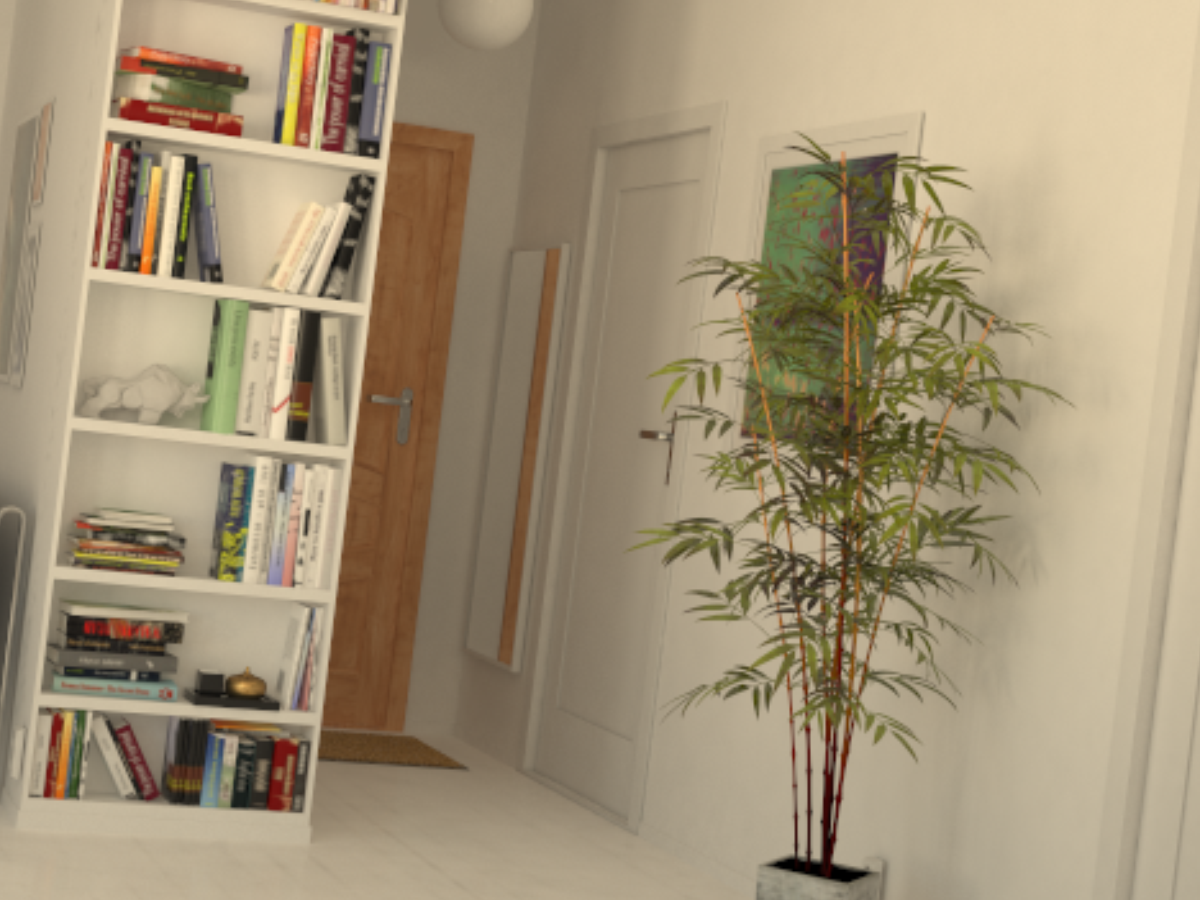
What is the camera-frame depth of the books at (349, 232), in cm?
568.4
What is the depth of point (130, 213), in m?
5.493
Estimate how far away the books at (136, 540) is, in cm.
554.7
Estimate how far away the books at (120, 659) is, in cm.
553.7
